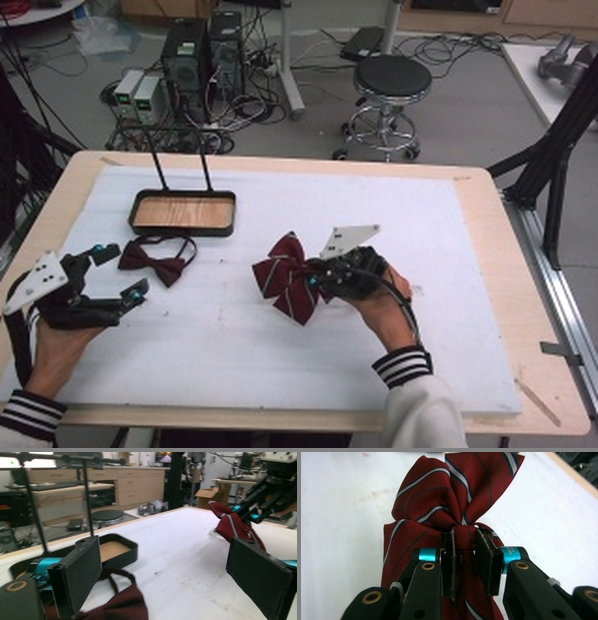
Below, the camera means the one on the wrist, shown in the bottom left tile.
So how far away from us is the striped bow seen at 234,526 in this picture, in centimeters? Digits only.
25.2
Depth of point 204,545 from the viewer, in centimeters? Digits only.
38.0
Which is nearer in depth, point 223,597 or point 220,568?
point 223,597
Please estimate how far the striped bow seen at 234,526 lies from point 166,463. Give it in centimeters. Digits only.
384.8
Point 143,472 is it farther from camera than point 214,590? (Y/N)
Y
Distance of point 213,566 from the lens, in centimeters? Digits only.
29.7
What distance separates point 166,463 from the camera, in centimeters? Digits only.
367.0
